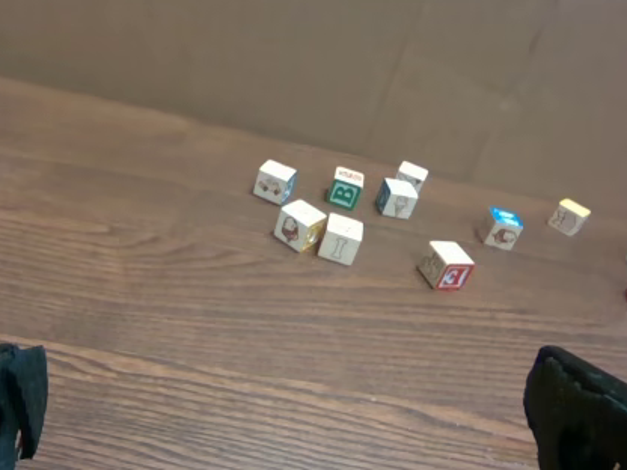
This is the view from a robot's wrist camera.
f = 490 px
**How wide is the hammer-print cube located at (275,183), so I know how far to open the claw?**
I'd put it at 1.4 inches.

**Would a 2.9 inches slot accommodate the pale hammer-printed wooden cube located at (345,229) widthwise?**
yes

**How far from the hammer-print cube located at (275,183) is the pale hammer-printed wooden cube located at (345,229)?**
Around 3.5 inches, point to point.

